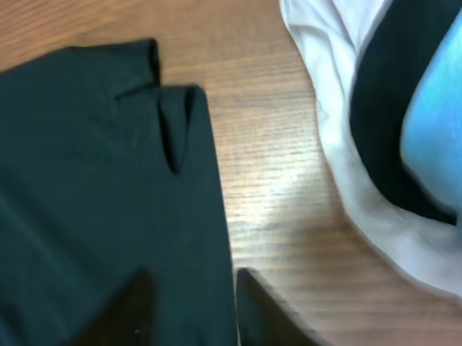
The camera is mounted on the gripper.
Which way, right or left, should you tell someone standing behind the camera and facing the same way to turn so the black garment near (410,32) is straight ahead?
(1) right (2) left
1
Which half of the photo should I crop off to remove the part of the cloth near (417,241), left or right?
(1) left (2) right
2
As a diptych made by cutting this image in two, which panel shows the part of the cloth near (417,241), right or left?
(1) left (2) right
2
